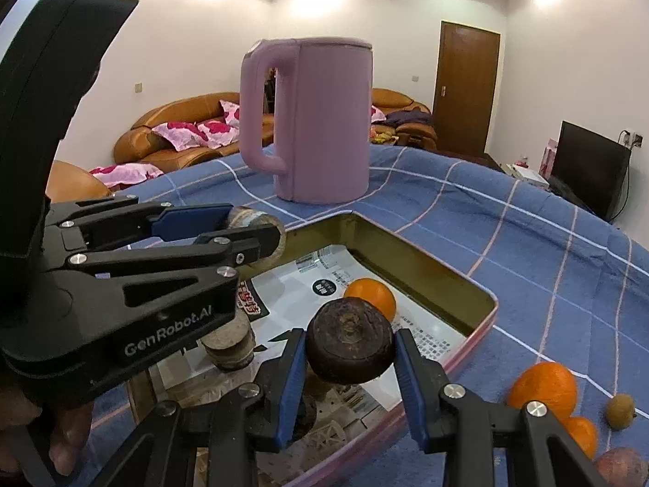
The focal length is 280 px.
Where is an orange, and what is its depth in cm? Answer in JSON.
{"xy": [369, 290], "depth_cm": 18.4}
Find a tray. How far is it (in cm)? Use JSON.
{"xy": [441, 290], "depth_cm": 19.3}
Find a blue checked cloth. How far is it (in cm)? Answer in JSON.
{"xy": [587, 300], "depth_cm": 21.8}
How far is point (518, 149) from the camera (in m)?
2.578
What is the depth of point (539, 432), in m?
0.052
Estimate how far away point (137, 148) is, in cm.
162.0
